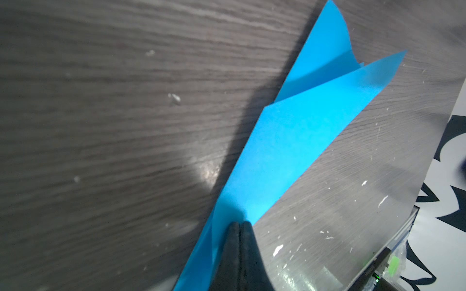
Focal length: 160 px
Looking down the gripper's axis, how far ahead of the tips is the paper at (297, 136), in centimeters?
2.2 cm.

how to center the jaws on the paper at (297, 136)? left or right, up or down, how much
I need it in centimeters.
3.5 cm right and 4.7 cm up.

